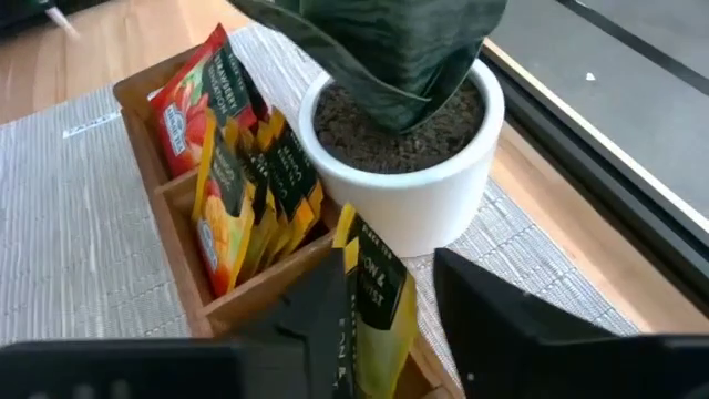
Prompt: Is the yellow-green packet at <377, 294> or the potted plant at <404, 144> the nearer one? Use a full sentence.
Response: In this photo, of the yellow-green packet at <377, 294> and the potted plant at <404, 144>, the one closer to the camera is the yellow-green packet.

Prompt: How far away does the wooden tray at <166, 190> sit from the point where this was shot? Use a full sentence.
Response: Seen from the camera, the wooden tray at <166, 190> lies at a depth of 18.8 centimetres.

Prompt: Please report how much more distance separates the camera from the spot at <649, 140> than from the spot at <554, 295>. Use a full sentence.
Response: Relative to the camera, the spot at <649, 140> is deeper than the spot at <554, 295> by 99.5 centimetres.

